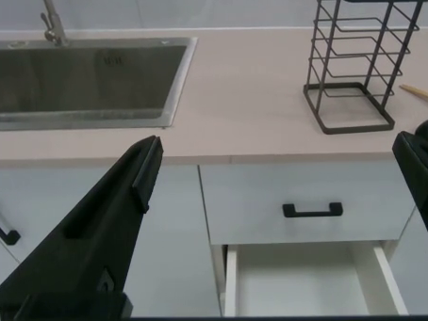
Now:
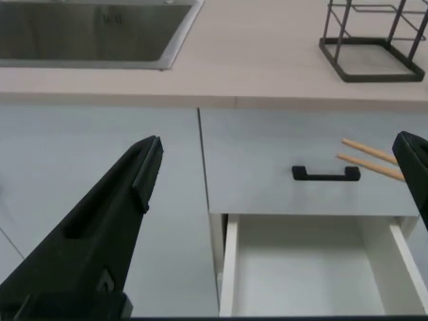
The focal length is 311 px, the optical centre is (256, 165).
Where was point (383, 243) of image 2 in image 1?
[368, 261]
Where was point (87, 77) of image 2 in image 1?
[99, 140]
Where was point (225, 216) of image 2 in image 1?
[225, 246]
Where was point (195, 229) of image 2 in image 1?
[198, 259]
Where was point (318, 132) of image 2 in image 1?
[303, 177]
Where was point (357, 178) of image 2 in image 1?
[340, 213]
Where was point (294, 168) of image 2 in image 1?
[284, 206]
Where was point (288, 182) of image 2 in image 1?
[280, 218]
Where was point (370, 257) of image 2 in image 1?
[358, 272]
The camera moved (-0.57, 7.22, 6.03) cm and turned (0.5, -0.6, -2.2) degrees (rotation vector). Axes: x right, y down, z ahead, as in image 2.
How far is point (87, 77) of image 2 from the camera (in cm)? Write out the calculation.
In image 1: (99, 140)
Lens distortion: small
With the camera's turn undone = (99, 140) rotated by (-0.5, 0.6, 2.2) degrees = (104, 137)
Parallax in y = 137 − 77 = 60 px
Pixels from centre = 137 − 165 = -28 px
Depth = (focal length × move down − pixels from centre × move ahead) ÷ parallax = (311 × 7.22 − (-28) × 6.03) ÷ 60 = (2245.42 − (-168.84)) ÷ 60 = 2414.26 ÷ 60 = 40.2 cm
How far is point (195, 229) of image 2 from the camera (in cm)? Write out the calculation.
In image 1: (198, 259)
Lens distortion: small
With the camera's turn undone = (198, 259) rotated by (-0.5, 0.6, 2.2) degrees = (198, 260)
Parallax in y = 260 − 229 = 31 px
Pixels from centre = 260 − 165 = 95 px
Depth = (focal length × move down − pixels from centre × move ahead) ÷ parallax = (311 × 7.22 − 95 × 6.03) ÷ 31 = (2245.42 − 572.85) ÷ 31 = 1672.57 ÷ 31 = 54.0 cm
